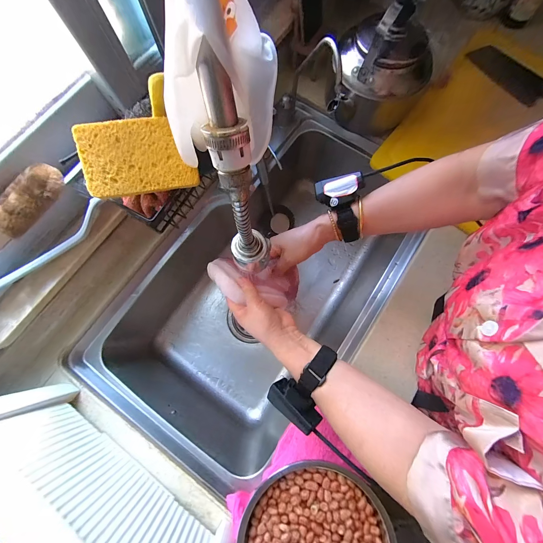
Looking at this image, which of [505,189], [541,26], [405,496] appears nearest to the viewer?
[405,496]

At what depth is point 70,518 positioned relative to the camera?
0.24 m

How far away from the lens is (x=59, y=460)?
0.947 ft

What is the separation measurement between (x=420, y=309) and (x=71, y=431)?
1.936 ft

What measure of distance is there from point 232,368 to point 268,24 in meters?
0.78

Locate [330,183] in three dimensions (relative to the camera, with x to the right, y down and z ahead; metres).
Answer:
(0.086, -0.128, 0.350)

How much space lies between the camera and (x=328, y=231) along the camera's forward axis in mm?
361

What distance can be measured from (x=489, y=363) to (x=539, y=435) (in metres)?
0.05

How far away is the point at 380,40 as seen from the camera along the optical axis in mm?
370

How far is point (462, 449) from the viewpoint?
0.20 metres

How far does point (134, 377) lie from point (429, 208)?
0.58m

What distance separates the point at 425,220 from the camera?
12.27 inches

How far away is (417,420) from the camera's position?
0.25 m

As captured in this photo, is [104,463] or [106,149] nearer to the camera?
[106,149]

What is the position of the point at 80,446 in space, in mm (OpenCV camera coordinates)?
(-261, 239, 330)

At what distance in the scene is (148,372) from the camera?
0.53 m

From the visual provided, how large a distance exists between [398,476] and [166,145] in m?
0.39

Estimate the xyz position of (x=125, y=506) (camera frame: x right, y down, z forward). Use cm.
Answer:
(-18.1, 29.1, 29.9)

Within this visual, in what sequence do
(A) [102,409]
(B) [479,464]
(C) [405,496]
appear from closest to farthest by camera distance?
(B) [479,464], (C) [405,496], (A) [102,409]

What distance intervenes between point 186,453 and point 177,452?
0.02 m

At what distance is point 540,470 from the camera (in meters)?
0.16

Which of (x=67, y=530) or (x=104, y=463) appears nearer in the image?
(x=67, y=530)

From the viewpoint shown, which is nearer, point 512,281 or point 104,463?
point 512,281
